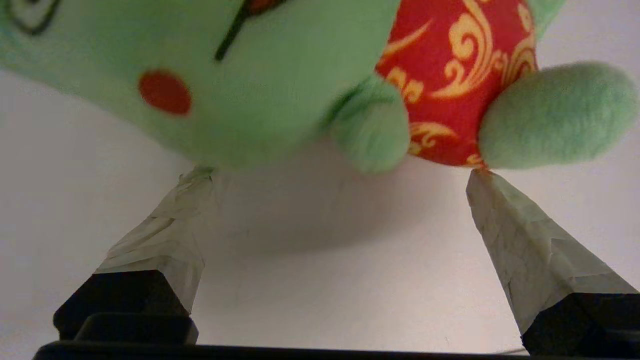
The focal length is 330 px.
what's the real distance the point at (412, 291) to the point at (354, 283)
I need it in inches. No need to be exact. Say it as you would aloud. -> One inch
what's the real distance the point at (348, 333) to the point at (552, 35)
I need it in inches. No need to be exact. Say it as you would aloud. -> Seven inches
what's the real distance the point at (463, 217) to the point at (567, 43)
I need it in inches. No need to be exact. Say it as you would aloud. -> Four inches
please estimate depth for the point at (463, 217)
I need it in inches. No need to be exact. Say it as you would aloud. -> Six inches
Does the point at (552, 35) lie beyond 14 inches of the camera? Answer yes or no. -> No
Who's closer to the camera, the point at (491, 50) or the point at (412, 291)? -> The point at (491, 50)
